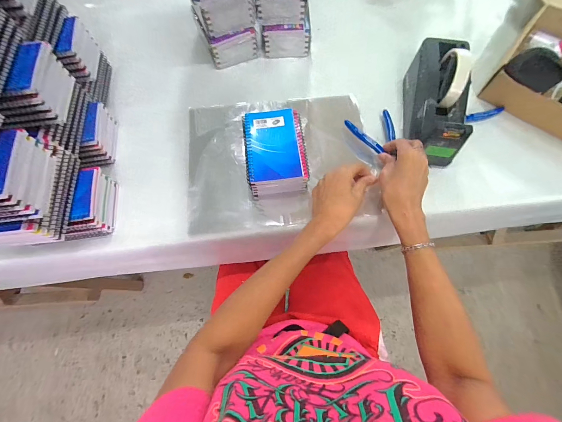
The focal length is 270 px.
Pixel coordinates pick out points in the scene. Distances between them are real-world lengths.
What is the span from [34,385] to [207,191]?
45.65 inches

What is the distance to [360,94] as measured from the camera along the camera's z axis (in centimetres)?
52.5

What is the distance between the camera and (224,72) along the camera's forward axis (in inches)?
21.68

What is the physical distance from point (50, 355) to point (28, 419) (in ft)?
0.647

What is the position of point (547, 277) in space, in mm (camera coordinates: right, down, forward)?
(1103, 274, 1103)

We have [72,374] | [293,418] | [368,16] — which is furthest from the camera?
[72,374]

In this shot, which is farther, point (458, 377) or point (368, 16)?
point (368, 16)

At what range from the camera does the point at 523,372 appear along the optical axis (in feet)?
3.340

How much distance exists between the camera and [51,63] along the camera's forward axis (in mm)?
350

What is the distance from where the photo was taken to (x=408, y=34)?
0.575 m

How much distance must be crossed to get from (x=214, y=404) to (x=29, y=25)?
533 millimetres

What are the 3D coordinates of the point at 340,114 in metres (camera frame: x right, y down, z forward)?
(0.114, -0.185, 0.509)

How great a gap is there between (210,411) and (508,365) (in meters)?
1.327

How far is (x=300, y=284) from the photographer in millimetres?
589

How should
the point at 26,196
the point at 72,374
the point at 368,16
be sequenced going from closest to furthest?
the point at 26,196 < the point at 368,16 < the point at 72,374

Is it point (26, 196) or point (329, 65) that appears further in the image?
point (329, 65)

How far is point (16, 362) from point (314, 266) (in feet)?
4.041

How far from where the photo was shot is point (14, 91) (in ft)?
1.049

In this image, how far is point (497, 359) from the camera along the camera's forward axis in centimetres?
106.5

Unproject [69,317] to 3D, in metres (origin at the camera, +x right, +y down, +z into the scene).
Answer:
(-0.851, 0.428, 1.069)

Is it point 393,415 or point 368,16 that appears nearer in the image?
point 393,415

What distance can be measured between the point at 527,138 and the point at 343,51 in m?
0.384

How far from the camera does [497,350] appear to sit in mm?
1068
